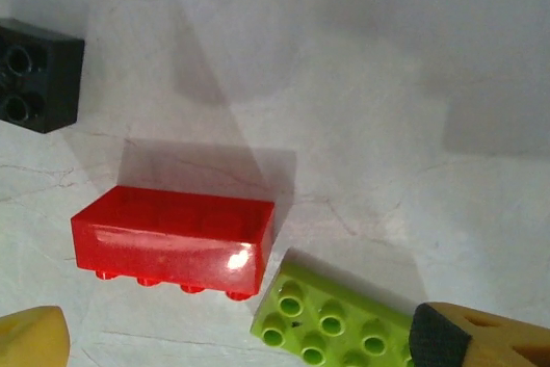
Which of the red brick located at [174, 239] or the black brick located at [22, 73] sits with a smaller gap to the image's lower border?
the red brick
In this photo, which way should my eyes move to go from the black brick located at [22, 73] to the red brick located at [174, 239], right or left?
right
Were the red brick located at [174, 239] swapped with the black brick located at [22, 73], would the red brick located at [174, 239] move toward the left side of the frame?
yes
